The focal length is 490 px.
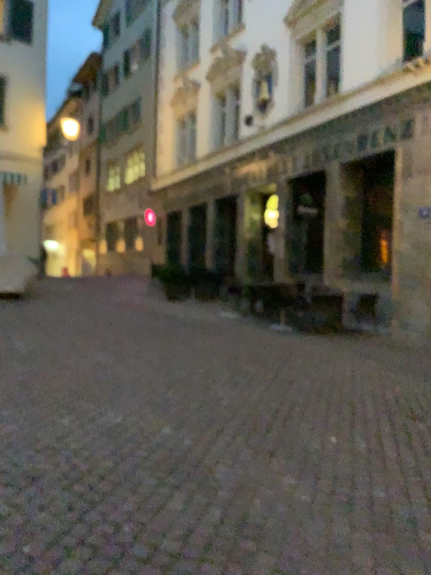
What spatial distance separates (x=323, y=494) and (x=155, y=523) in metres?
1.01

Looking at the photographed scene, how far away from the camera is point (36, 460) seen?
2875 millimetres

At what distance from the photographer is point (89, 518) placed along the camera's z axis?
235 centimetres

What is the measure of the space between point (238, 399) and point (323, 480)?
152 cm

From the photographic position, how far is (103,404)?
3928mm

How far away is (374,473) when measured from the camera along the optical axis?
10.2ft

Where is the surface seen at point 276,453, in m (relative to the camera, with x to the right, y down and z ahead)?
(0.42, 1.17, 3.31)

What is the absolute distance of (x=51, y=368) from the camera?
4750 millimetres

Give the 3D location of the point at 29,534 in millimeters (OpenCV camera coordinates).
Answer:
(-833, 1137, 2180)

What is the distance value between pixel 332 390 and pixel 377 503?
2220 mm

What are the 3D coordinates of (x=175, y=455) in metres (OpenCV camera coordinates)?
(-0.25, 1.13, 3.13)

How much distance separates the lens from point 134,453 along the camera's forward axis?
122 inches

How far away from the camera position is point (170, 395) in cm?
433

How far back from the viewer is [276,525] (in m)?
2.43

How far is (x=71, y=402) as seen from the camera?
3.90 m
